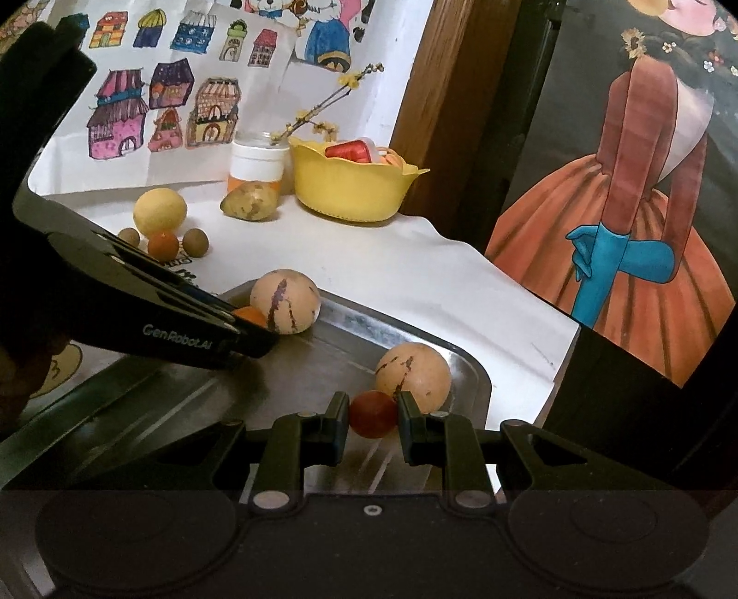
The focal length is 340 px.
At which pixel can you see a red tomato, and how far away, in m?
[372,413], 0.143 m

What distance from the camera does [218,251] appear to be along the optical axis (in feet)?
1.067

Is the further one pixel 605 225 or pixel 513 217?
pixel 513 217

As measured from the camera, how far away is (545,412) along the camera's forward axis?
0.794ft

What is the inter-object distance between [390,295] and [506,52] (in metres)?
0.657

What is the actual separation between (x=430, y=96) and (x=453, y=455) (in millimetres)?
607

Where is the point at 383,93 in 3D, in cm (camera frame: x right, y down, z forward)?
(2.0, -42.9, 55.6)

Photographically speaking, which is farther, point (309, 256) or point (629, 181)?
point (629, 181)

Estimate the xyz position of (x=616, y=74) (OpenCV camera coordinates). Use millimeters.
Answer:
(501, -502, 435)

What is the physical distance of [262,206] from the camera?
394mm

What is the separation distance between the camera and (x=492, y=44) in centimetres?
49.9

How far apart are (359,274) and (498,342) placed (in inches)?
6.24

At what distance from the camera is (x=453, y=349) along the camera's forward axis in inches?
9.96

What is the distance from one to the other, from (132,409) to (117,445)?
2.5cm

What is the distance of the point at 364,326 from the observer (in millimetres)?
264

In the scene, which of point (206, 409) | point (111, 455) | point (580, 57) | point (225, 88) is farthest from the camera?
point (580, 57)

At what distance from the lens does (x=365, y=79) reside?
52.5 centimetres

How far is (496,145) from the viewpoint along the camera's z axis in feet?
2.156
